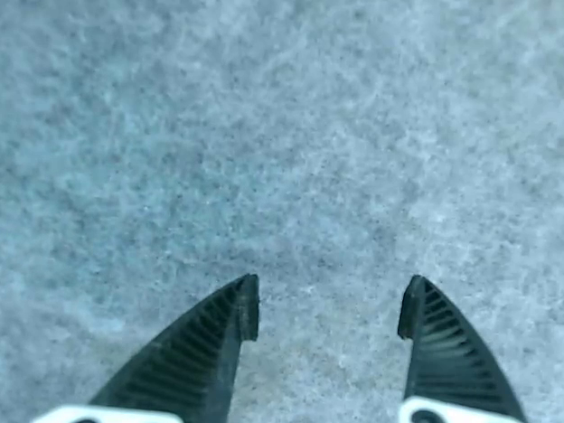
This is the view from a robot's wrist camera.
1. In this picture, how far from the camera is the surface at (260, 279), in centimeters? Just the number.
13
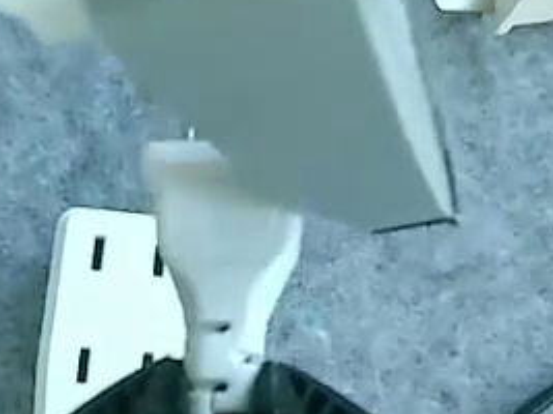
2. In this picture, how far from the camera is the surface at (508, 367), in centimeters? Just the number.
20
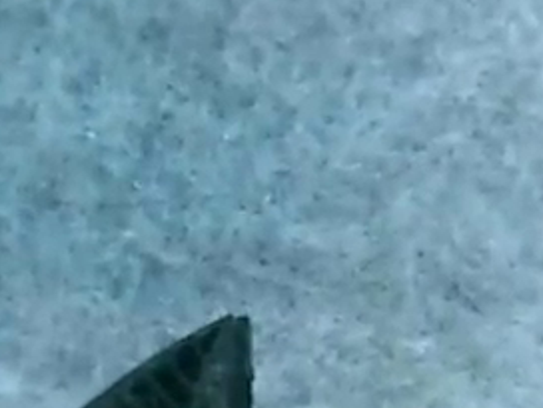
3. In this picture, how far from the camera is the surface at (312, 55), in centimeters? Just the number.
12
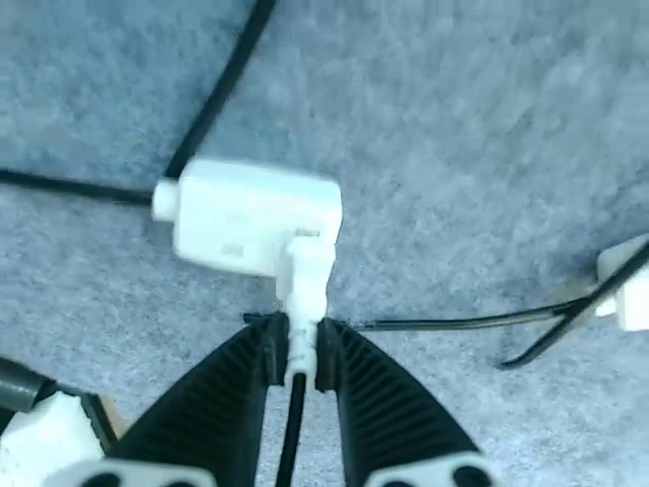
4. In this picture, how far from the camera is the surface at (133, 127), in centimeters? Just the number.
13
